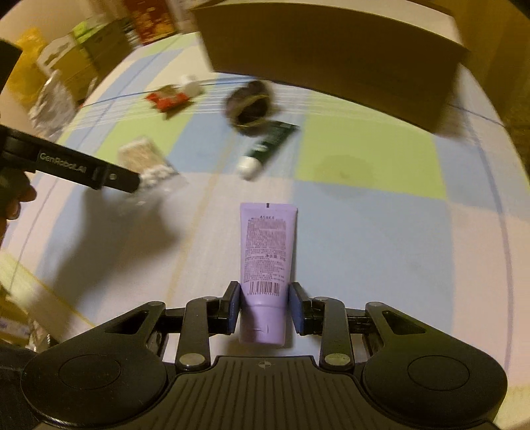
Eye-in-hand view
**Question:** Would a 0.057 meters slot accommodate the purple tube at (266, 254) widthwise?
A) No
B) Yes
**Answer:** B

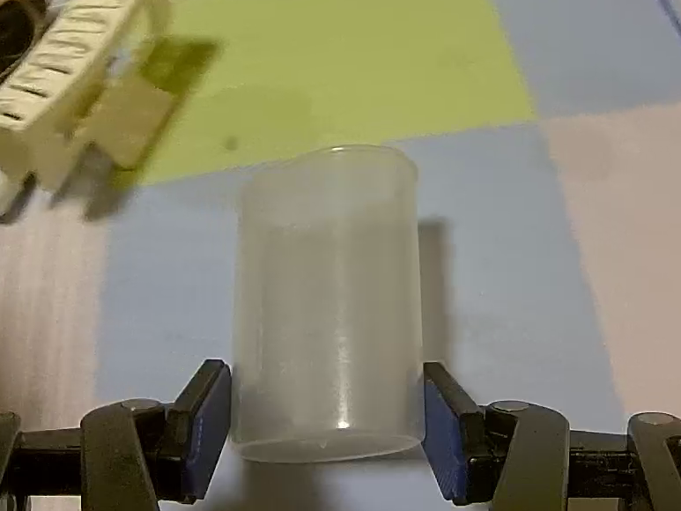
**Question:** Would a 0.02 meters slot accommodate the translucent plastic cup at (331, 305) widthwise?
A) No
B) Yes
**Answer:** A

